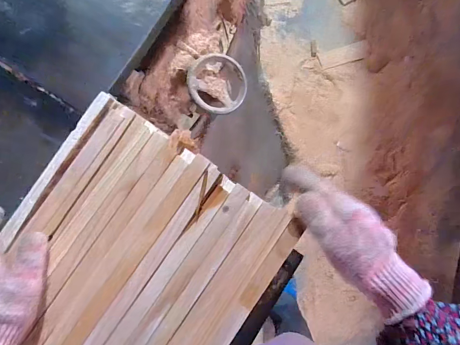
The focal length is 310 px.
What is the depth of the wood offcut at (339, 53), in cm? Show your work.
Edge pixels: (318, 62), (366, 48)
Actual size ≈ 20.3 cm
Apparent size = √((366 − 318)² + (62 − 48)²) = 50 px
Distance = focal length × actual size ÷ apparent size = 310 × 20.3 ÷ 50 = 125.9 cm
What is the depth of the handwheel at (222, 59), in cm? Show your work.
Edge pixels: (216, 52), (216, 114)
Actual size ≈ 10.6 cm
Apparent size = 114 − 52 = 62 px
Distance = focal length × actual size ÷ apparent size = 310 × 10.6 ÷ 62 = 53.0 cm
